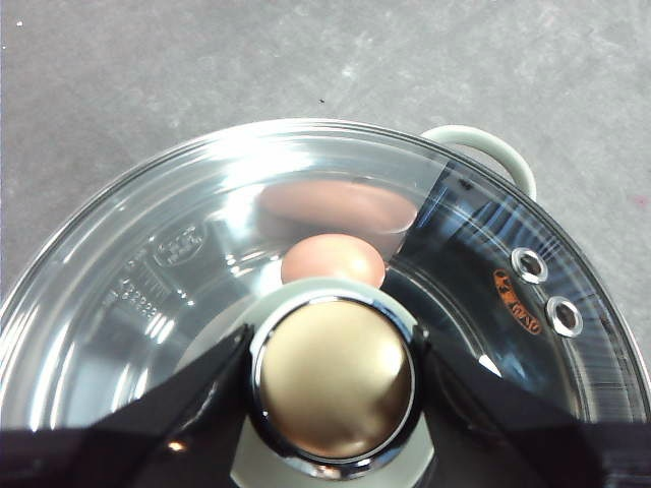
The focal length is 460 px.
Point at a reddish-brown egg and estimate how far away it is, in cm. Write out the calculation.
Position in the image: (334, 258)
Endpoints: (283, 257), (384, 261)
Size in the image = √((384 − 283)² + (261 − 257)²) = 101 px
Physical size ≈ 5.0 cm
Distance = focal length × physical size ÷ size in the image = 460 × 5.0 ÷ 101 = 22.8 cm
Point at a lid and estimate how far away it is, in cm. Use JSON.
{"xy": [154, 265], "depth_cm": 21.1}
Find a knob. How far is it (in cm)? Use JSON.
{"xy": [334, 382], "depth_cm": 10.6}
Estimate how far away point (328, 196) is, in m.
0.230
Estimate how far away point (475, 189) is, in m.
0.217
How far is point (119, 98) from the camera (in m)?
0.383
